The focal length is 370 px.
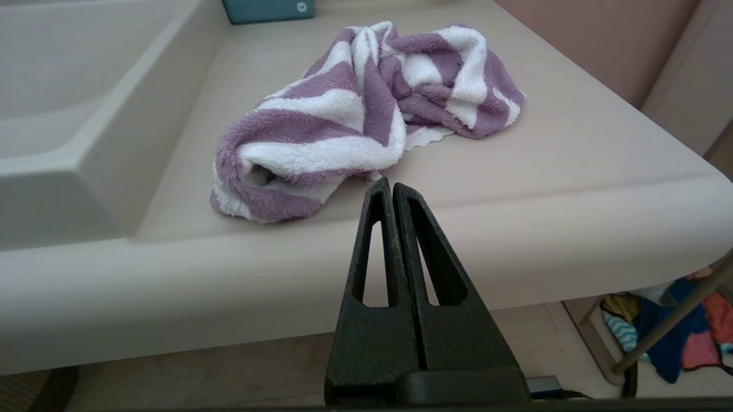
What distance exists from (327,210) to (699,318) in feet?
3.724

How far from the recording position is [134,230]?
0.748 ft

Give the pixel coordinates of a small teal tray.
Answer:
(269, 10)

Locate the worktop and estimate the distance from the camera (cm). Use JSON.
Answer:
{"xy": [572, 149], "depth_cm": 26.4}

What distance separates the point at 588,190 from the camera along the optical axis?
23.3 centimetres

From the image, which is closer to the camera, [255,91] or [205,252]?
[205,252]

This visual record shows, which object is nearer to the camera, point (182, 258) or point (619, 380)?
point (182, 258)

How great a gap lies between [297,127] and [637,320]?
112.8cm

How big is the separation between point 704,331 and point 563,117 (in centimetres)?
98.3

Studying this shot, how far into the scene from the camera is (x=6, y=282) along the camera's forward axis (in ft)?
0.672

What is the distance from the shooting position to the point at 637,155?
0.255 meters

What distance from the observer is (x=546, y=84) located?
0.331 m

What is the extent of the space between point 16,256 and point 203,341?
119 mm

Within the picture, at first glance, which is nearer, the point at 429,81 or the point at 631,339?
the point at 429,81

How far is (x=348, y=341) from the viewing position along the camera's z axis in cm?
7.4

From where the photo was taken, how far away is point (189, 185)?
0.257 metres

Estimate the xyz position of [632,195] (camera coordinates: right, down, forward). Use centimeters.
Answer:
(16.4, -0.8, 22.7)

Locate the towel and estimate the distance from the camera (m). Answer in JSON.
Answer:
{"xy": [366, 115], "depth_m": 0.237}

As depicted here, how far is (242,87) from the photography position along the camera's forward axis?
34.7cm

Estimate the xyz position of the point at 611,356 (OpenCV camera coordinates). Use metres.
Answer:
(0.636, 0.391, 0.957)

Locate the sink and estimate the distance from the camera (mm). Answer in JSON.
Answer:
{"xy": [69, 115], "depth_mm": 424}
